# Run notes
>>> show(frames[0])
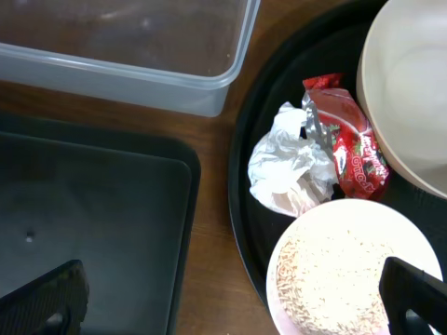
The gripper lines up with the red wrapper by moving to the right.
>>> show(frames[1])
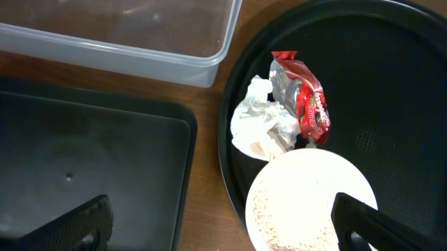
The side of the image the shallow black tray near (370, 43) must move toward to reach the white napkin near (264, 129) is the left.
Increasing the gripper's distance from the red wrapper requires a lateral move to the left.
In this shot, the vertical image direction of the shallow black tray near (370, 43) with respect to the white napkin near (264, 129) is up.
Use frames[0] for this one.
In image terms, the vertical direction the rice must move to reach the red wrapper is up.
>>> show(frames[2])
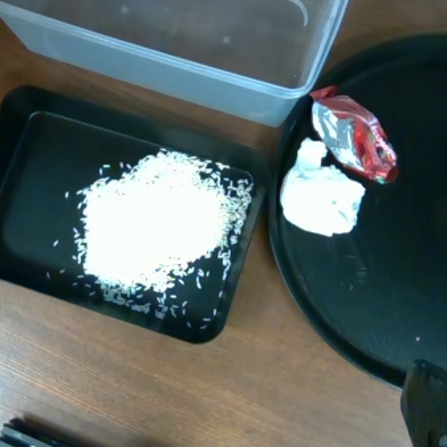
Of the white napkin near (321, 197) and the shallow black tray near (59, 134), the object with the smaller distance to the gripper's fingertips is the white napkin.
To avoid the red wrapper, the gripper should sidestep left.
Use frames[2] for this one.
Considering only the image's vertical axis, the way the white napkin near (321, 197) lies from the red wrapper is down.
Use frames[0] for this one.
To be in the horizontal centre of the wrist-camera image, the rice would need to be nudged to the left.
